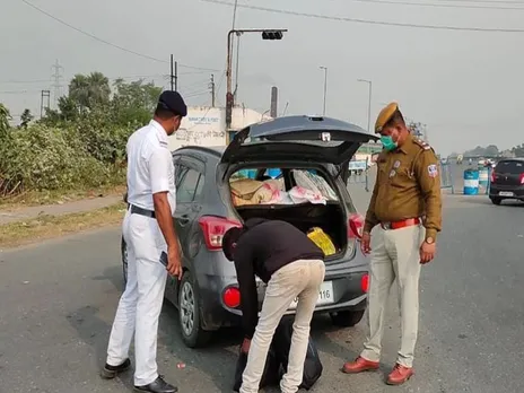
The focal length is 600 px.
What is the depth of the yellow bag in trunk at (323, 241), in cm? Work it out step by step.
Opposite edges: (311, 228), (334, 254)
Actual span ≈ 30.8 cm
Apparent span = √((334 - 311)² + (254 - 228)²) = 35 px
Distance from the camera = focal length × actual span / apparent span = 600 × 30.8 / 35 = 528.0 cm
